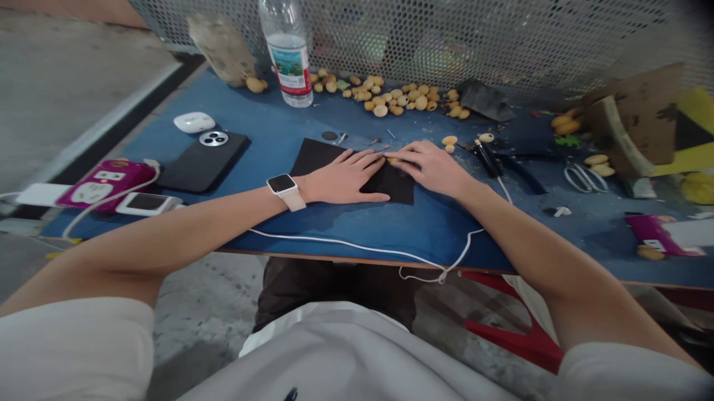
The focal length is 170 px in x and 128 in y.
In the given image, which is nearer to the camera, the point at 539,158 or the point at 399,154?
the point at 399,154

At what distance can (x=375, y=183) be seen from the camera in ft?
1.028

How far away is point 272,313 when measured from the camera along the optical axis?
1.343 ft

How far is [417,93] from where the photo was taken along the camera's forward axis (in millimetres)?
424

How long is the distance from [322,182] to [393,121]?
0.294 metres

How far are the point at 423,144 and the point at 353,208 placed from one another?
0.189 m

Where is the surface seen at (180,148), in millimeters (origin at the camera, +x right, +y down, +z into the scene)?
(-300, -126, 301)

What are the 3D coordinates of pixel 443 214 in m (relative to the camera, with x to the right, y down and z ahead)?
(0.159, 0.029, 0.308)

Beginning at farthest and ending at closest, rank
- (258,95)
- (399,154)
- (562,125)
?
(562,125), (258,95), (399,154)

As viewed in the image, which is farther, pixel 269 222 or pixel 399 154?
pixel 399 154

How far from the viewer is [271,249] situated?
25.5 cm

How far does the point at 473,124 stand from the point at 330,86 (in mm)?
370

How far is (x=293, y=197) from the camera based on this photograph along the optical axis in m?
0.226

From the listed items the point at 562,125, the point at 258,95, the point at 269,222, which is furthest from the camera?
the point at 562,125

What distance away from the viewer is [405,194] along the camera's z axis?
31.5 cm

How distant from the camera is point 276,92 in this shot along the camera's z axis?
397 mm

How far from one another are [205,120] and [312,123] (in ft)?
0.632

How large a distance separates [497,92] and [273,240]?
700 mm

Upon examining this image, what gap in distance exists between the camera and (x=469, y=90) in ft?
1.431

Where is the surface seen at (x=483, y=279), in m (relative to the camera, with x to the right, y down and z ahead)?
(0.810, 0.640, 1.085)

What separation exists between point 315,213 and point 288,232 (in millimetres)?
55

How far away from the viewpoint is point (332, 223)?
27.4 centimetres
